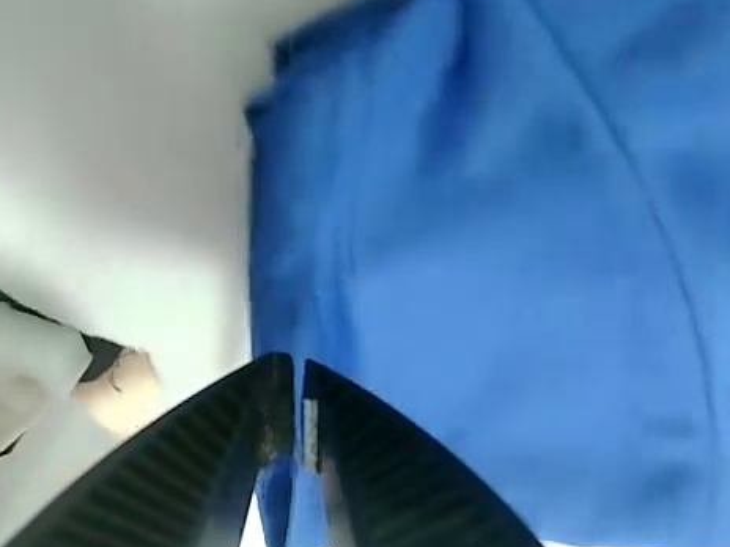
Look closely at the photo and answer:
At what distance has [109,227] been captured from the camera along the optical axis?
140 mm

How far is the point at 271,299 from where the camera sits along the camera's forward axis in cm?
13.2

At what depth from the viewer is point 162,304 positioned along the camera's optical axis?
14.8 cm

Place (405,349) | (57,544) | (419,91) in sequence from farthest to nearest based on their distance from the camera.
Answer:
1. (405,349)
2. (419,91)
3. (57,544)

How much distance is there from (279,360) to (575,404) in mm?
60

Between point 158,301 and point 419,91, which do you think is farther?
point 158,301

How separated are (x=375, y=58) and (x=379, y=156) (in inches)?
0.64

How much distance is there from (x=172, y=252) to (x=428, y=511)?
0.253 feet

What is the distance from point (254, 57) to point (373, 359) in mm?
61

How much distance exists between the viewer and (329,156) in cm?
12.0

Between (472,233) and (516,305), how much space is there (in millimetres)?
17

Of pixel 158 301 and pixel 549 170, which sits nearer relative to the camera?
pixel 549 170

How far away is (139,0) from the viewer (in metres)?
0.12

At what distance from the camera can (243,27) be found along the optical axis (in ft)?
0.40

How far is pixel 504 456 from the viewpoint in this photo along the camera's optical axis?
0.15m

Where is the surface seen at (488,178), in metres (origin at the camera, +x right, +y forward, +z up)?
(0.021, 0.122, 0.016)

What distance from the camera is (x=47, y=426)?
14.8cm

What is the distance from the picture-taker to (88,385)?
160 mm

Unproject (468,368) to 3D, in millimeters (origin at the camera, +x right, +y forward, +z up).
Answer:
(20, 140, -19)

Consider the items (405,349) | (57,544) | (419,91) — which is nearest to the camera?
(57,544)

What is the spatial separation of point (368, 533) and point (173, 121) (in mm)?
81

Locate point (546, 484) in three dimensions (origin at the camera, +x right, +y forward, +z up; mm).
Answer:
(38, 151, -44)

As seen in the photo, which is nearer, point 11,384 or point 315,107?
point 315,107
